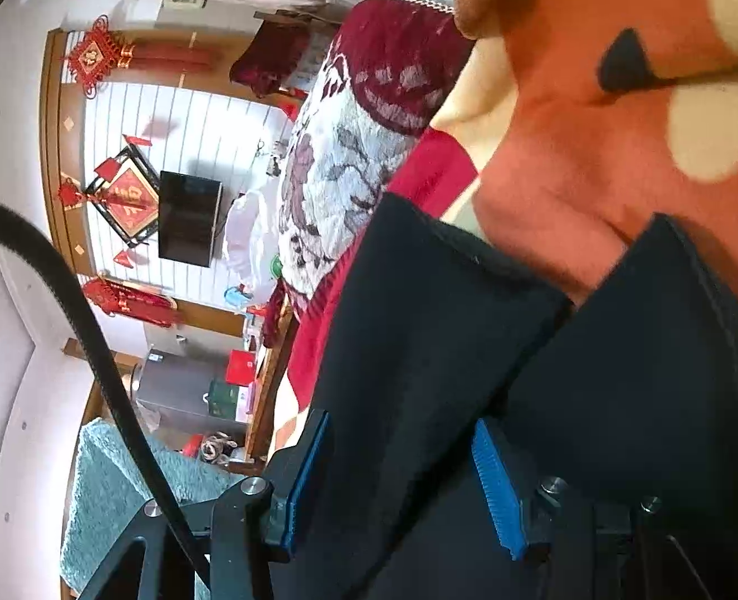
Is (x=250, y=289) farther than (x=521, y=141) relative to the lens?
Yes

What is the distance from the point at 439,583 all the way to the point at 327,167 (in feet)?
1.30

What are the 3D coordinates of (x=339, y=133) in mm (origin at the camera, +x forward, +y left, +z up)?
(349, 35, 185)

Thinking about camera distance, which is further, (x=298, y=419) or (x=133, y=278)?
(x=133, y=278)

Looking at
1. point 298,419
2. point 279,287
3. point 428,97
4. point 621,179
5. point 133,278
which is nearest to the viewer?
point 621,179

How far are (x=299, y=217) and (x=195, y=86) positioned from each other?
5.687 feet

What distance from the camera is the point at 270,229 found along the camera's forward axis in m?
0.80

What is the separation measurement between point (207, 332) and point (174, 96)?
203.8 cm

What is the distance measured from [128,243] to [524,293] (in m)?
2.83

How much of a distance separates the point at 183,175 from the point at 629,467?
2.28m

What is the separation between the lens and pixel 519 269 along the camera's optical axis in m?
0.11

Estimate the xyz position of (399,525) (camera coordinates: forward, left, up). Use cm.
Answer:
(12.1, -1.1, -9.4)

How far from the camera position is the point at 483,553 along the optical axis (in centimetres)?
8.5

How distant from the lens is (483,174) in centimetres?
17.2

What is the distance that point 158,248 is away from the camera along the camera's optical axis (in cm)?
214.8

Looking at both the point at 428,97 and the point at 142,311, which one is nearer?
the point at 428,97

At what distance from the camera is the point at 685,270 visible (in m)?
0.06

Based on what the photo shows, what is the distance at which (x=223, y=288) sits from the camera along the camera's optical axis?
2.56 metres

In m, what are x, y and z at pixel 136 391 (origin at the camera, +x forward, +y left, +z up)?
(2.349, 1.990, -0.715)

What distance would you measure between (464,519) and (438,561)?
0.02 m

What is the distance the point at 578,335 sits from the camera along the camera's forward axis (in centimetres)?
8.4

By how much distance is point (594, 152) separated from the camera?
0.10 meters

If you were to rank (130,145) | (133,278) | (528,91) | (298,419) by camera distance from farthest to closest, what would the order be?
(133,278) > (130,145) > (298,419) > (528,91)
